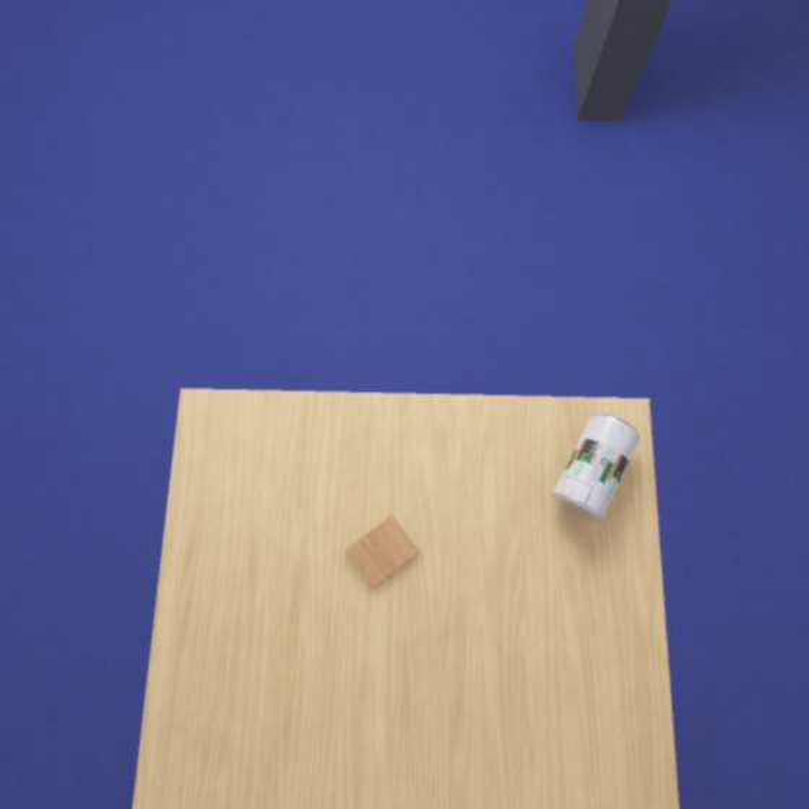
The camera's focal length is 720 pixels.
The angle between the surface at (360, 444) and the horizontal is 0°.
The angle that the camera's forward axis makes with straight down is 16°.
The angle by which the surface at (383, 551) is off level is 0°.
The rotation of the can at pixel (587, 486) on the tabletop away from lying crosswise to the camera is 61°.
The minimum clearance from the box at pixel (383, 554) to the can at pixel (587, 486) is 17.8 centimeters.
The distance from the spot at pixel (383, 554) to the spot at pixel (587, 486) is 26.2 centimeters.
